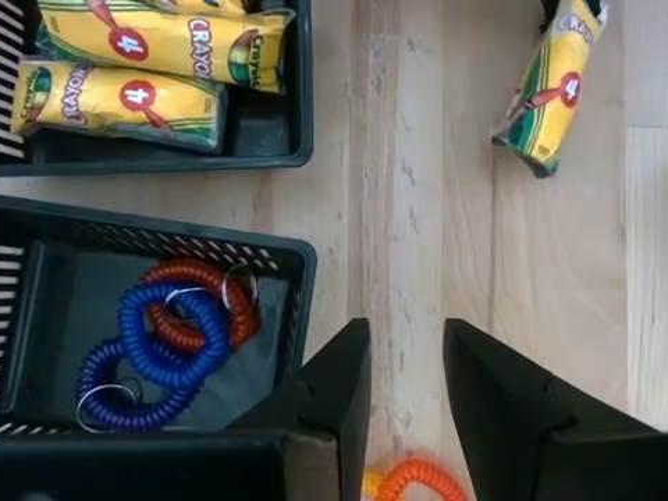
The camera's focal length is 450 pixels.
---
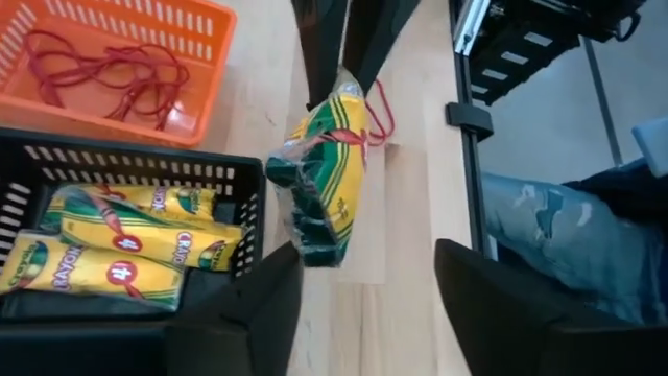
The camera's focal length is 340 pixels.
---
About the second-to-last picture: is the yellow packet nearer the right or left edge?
left

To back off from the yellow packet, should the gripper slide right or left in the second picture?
right

